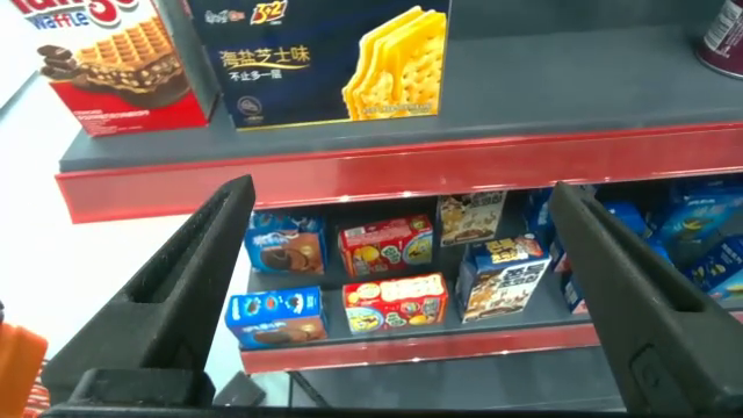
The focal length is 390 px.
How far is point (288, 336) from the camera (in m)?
0.608
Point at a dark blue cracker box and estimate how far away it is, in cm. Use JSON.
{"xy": [326, 58], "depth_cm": 25.9}
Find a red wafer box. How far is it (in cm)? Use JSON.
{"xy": [115, 58], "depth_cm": 26.3}
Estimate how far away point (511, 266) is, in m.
0.532
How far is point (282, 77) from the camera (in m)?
0.268
